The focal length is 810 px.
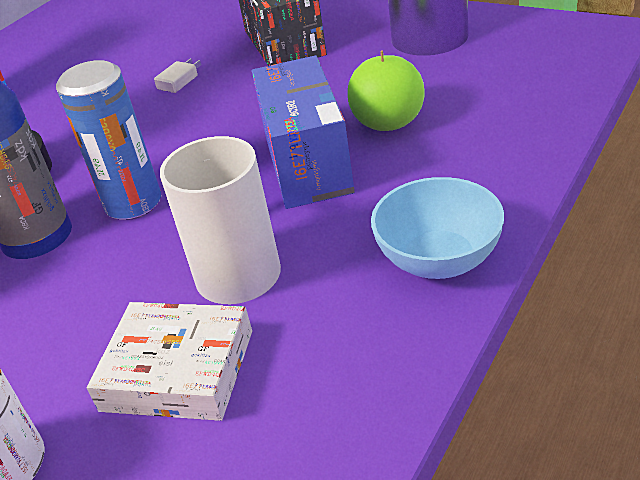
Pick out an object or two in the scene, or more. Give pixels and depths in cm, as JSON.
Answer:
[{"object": "plug", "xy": [177, 76], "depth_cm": 88.4}, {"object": "mug", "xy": [222, 218], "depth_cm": 56.4}]

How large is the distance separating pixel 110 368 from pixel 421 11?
0.506 m

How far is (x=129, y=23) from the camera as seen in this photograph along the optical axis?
1051 millimetres

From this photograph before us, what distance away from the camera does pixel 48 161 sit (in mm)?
791

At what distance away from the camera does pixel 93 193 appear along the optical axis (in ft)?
2.490

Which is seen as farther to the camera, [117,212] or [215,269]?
[117,212]

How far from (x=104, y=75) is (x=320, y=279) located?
23.8 centimetres

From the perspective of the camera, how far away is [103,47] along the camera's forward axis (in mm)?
1005

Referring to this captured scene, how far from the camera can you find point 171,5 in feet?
3.534

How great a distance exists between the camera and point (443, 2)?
0.837 meters

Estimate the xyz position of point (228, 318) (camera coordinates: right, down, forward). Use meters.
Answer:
(-0.064, 0.055, 0.566)

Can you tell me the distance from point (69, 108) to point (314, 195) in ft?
0.698

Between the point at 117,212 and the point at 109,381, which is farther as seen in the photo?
the point at 117,212

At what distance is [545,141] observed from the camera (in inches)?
28.43

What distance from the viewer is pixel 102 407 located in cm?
54.8

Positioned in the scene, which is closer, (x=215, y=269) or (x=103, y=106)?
(x=215, y=269)

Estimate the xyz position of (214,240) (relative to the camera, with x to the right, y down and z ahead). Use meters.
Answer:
(-0.075, 0.000, 0.576)

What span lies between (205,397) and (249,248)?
0.397ft
